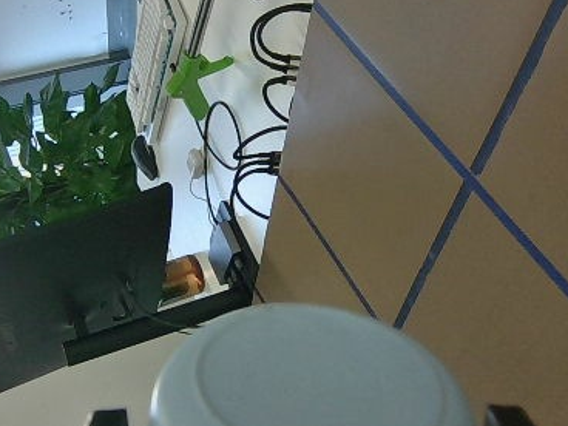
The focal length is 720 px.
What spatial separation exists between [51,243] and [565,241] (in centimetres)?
71.2

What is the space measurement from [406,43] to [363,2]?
0.204 feet

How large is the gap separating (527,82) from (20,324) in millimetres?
888

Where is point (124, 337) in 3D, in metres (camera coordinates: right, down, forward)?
(-0.267, 0.207, 1.199)

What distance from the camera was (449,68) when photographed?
1.737 feet

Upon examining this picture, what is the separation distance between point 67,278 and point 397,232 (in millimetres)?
601

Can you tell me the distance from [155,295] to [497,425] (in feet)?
3.793

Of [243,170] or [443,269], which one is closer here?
[443,269]

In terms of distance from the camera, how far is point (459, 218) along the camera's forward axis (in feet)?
1.885

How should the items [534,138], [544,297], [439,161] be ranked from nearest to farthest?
[534,138] < [544,297] < [439,161]

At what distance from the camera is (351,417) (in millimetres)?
125

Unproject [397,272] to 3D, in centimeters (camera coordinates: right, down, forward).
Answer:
(10.6, 5.5, 68.1)

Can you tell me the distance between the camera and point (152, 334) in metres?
1.211

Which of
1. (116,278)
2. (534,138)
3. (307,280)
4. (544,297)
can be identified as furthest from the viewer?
(116,278)

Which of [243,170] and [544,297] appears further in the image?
[243,170]

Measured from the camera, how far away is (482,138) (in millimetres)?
523

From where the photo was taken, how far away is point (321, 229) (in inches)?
31.16

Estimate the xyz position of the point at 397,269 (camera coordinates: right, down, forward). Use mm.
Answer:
(105, 52, 679)

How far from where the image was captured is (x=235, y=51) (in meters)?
1.034

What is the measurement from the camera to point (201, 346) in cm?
13.9

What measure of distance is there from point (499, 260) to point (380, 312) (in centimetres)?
20.3

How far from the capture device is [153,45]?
1266 mm

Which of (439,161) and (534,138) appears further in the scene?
(439,161)
